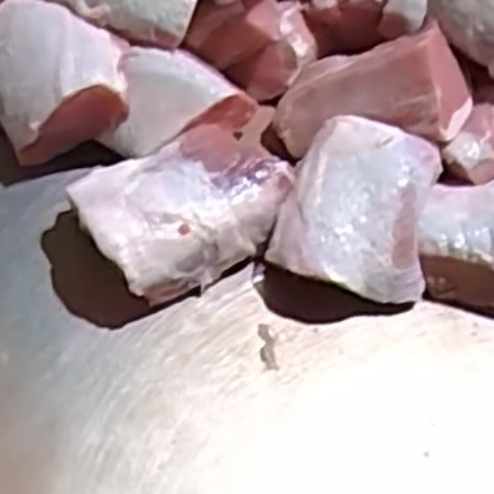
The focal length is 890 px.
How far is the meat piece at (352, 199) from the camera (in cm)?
75.0
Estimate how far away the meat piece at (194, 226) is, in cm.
75.4
